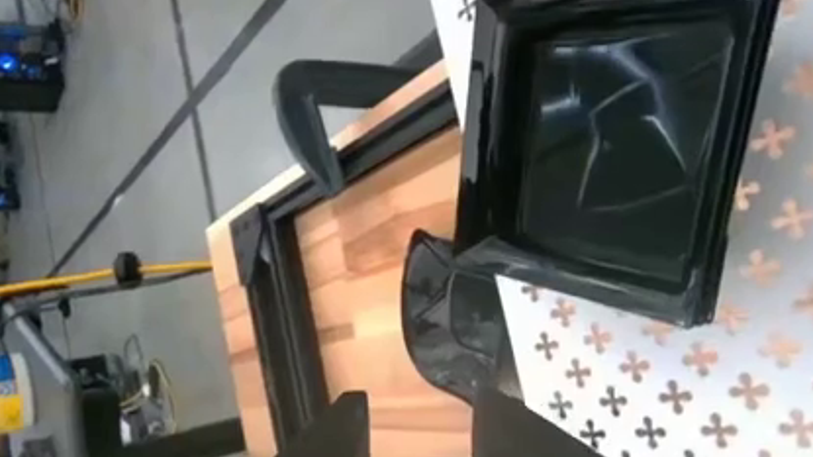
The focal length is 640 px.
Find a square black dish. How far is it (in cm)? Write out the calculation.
Position in the image: (618, 57)
Edges: (471, 85), (745, 144)
Size in the image = √((745 − 471)² + (144 − 85)²) = 280 px
Physical size ≈ 6.2 cm
Distance from the camera = focal length × physical size / size in the image = 640 × 6.2 / 280 = 14.2 cm
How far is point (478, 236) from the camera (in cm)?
16.1
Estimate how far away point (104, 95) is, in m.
3.661
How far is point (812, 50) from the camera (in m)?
0.113
